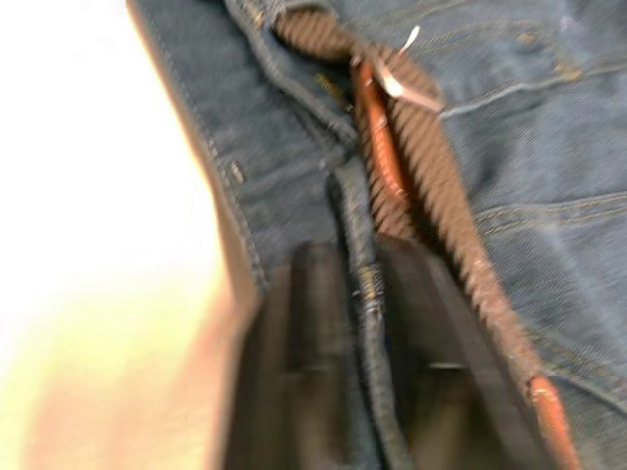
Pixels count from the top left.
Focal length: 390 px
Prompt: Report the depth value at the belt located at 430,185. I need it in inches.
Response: 5.0 inches.

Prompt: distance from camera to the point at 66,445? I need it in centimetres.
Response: 11.2 centimetres.

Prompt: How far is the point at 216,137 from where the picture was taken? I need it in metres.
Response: 0.149 metres.

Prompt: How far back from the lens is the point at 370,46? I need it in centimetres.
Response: 13.9 centimetres.

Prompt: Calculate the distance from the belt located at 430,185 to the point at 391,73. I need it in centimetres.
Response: 4.2 centimetres.

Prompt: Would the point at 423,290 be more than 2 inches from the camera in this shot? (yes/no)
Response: Yes.

